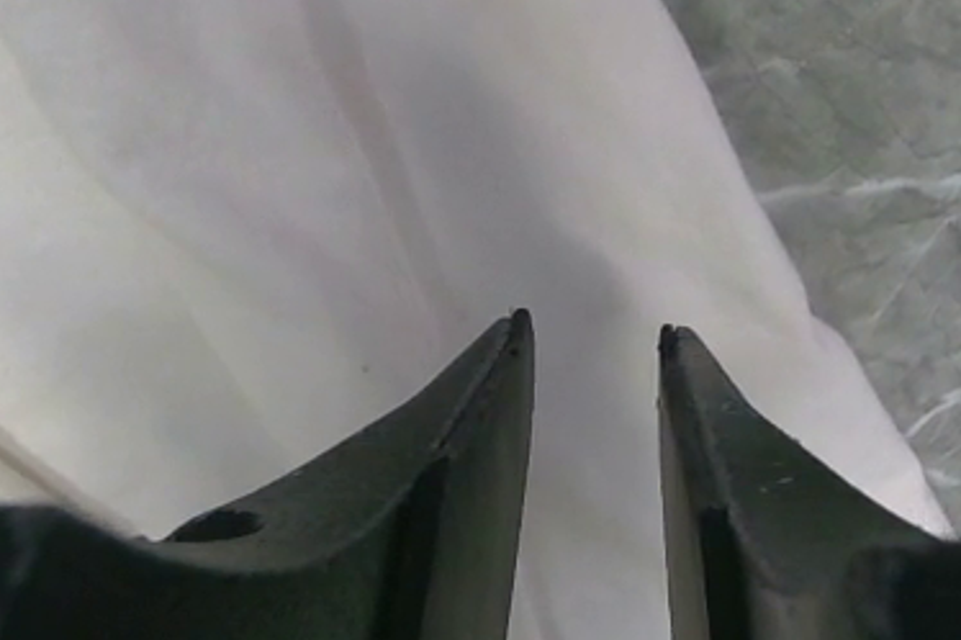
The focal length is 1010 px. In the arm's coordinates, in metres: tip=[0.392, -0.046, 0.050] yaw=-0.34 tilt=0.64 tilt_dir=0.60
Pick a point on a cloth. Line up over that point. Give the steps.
Cloth: pixel (201, 119)
Spot straight below the gripper: (518, 253)
Error right in the picture ≈ -0.049 m
Error up in the picture ≈ 0.030 m
Picture right, in the arm's axes = (cos(yaw), sin(yaw)) = (cos(-0.34), sin(-0.34)) = (0.943, -0.333)
Picture up, in the arm's axes = (-sin(yaw), cos(yaw)) = (0.333, 0.943)
Move = error right × picture right + error up × picture up = -0.049 × (0.943, -0.333) + 0.030 × (0.333, 0.943) = (-0.036, 0.045) m
Target = tip + move = (0.392, -0.046) + (-0.036, 0.045) = (0.356, -0.001) m
Distance to move = √((-0.036)² + 0.045²) = 0.058 m
Lined up before the move (within 0.02 m)? 0.058 ≥ 0.02, so no
